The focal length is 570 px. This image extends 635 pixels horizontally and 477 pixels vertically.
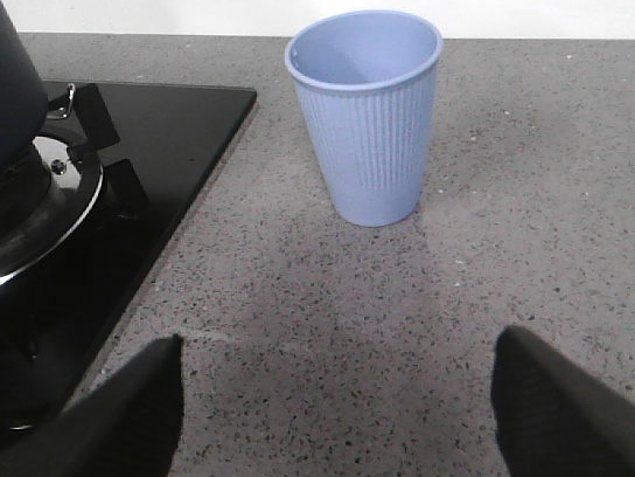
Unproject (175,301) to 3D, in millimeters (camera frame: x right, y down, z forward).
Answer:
(-82, 36, 335)

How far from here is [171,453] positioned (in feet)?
0.34

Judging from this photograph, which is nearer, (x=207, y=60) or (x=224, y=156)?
(x=224, y=156)

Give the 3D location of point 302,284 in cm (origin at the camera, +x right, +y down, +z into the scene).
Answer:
(-0.8, 2.6, 33.0)

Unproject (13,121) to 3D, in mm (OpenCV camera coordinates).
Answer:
(-173, -67, 334)

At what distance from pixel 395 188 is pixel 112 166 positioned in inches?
8.66

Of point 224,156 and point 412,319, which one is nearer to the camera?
point 412,319

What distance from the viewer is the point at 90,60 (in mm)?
563

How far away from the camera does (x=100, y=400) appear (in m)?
0.09

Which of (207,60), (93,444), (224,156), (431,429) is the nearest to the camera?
(93,444)

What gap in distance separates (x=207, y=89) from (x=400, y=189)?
0.760ft

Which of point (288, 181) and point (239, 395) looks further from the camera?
point (288, 181)

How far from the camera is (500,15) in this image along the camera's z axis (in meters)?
0.48

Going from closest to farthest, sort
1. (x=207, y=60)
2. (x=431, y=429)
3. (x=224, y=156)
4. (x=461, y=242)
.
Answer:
(x=431, y=429) < (x=461, y=242) < (x=224, y=156) < (x=207, y=60)

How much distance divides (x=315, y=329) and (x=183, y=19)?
39.7cm

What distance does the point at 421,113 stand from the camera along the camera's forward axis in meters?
0.29

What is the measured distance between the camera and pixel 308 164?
0.41 meters

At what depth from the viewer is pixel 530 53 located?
471mm

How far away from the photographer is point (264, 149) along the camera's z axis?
1.413ft

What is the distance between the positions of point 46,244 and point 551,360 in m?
0.34

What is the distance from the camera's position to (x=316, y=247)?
0.35 meters

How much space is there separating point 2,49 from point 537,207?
0.32m

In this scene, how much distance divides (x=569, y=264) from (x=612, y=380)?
7.1 centimetres
